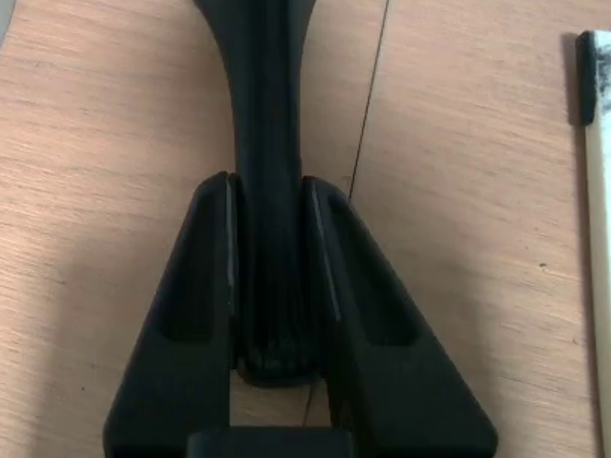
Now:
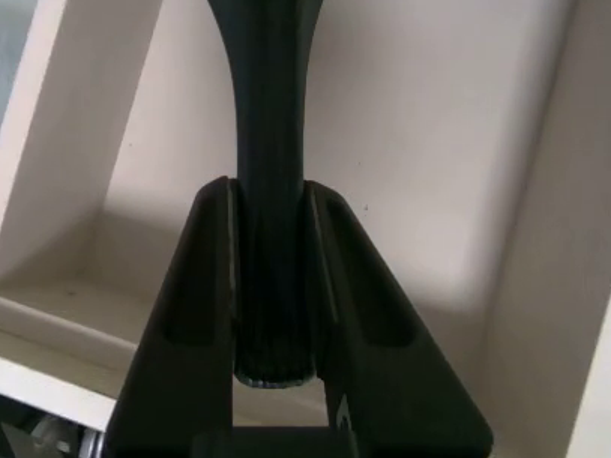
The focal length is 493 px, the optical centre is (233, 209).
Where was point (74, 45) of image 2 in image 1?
out of view
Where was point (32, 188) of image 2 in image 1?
out of view
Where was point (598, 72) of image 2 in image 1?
out of view
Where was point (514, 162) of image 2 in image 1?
out of view
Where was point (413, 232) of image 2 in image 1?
out of view
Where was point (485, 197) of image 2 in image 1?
out of view
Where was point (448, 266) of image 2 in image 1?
out of view
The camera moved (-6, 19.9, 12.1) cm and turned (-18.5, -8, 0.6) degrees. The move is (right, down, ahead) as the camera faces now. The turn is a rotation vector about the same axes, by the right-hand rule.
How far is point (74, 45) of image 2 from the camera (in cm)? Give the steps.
In image 1: out of view, so can't triangulate
Estimated depth ≈ 28.8 cm
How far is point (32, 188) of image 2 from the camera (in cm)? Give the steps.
In image 1: out of view, so can't triangulate
Estimated depth ≈ 28.8 cm
